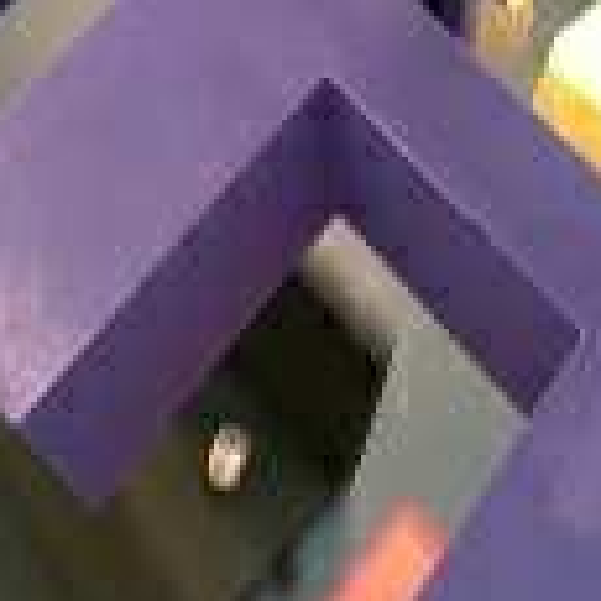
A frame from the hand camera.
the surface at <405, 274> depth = 0.135m
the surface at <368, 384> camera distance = 0.214m
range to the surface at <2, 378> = 0.108m
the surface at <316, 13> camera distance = 0.122m
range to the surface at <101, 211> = 0.114m
